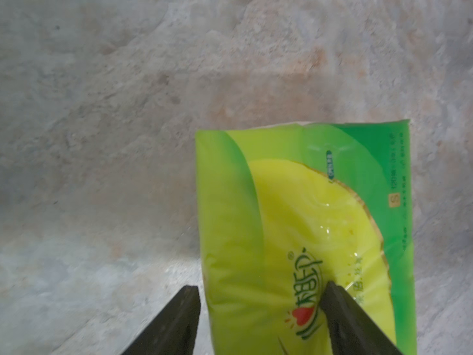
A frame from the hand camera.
[request] Relative to my fingertips, how far to the side is the green pack at (x=298, y=219)?
[reply] 13 mm right.
[request] Please tell me if, in the camera image, the end effector must shift up or down to be aimed at the green pack at (x=298, y=219).
[reply] Up.
